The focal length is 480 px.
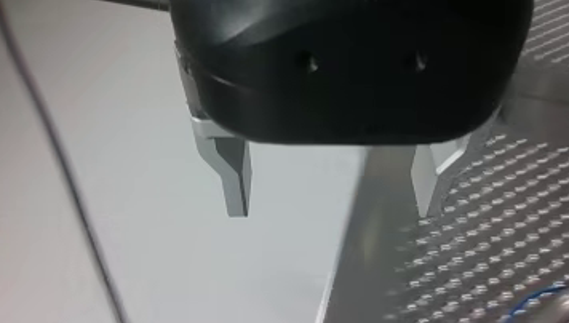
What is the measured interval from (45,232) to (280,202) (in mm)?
200

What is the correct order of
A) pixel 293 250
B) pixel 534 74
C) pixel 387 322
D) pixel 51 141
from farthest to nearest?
pixel 534 74
pixel 51 141
pixel 293 250
pixel 387 322

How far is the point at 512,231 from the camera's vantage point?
0.411 meters

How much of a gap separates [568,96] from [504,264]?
23.2 cm

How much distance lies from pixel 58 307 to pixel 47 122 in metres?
0.206

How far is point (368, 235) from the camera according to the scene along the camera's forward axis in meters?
0.410

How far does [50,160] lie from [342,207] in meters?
0.278

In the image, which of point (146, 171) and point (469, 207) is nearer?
point (469, 207)

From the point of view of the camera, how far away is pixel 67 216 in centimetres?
42.7

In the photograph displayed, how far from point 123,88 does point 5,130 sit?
0.393ft

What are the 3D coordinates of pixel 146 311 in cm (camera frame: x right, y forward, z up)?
(-10.6, 37.2, -11.4)

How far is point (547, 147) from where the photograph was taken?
1.540 ft

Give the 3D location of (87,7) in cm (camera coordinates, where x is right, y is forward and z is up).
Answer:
(-24.5, 62.2, 19.2)

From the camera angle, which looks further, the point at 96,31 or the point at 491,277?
the point at 96,31

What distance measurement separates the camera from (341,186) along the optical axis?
17.48 inches

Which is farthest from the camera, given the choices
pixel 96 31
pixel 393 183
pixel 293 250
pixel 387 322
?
pixel 96 31

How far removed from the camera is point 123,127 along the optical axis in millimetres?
492

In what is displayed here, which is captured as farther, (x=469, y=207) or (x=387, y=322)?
(x=469, y=207)

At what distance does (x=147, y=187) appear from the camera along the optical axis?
0.445m

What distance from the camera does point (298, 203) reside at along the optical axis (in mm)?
432

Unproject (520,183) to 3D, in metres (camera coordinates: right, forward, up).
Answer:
(0.218, 0.443, -0.020)

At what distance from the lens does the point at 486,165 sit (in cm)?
45.6

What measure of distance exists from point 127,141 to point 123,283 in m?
0.152
